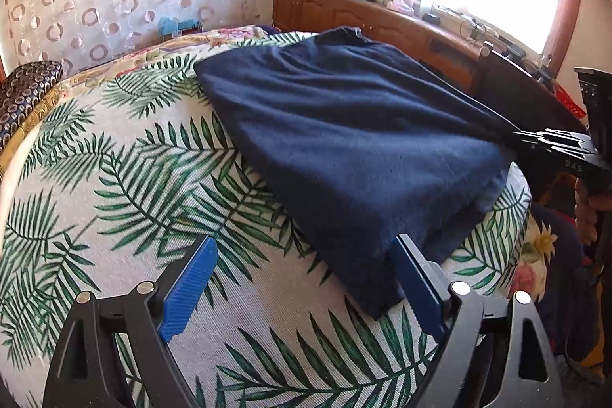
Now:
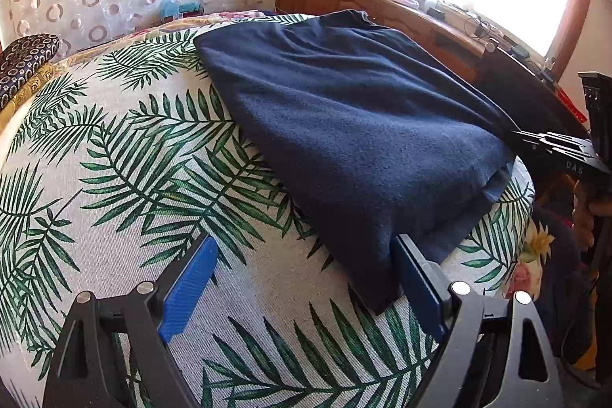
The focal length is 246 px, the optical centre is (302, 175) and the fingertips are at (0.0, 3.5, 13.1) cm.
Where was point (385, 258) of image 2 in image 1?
[379, 270]
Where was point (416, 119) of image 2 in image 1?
[409, 135]
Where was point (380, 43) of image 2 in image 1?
[374, 60]
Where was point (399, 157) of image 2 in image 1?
[389, 178]
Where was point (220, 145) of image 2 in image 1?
[225, 172]
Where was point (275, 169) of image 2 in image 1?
[276, 193]
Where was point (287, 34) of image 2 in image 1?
[284, 56]
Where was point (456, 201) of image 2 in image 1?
[448, 214]
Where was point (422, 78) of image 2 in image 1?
[415, 93]
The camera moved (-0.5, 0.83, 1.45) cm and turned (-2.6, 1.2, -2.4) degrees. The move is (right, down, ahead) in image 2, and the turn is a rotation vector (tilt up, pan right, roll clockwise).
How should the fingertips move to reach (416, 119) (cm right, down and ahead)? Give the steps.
Same point in image 1: (409, 135)
Lens distortion: too large to triangulate
Estimated depth ≈ 17.6 cm
Right of the camera ≈ 9.0 cm
Down from the camera ≈ -4.5 cm
From the fingertips = (right, down, depth) - fingertips = (9.0, -4.5, 17.6) - (0.0, 3.5, 13.1) = (9.0, -8.0, 4.5) cm
Between the fingers? no
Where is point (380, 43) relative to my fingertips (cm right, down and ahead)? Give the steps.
Same point in image 1: (374, 60)
Lens distortion: too large to triangulate
Estimated depth ≈ 25.9 cm
Right of the camera ≈ 9.6 cm
Down from the camera ≈ -16.3 cm
From the fingertips = (right, down, depth) - fingertips = (9.6, -16.3, 25.9) - (0.0, 3.5, 13.1) = (9.6, -19.8, 12.8) cm
Between the fingers? no
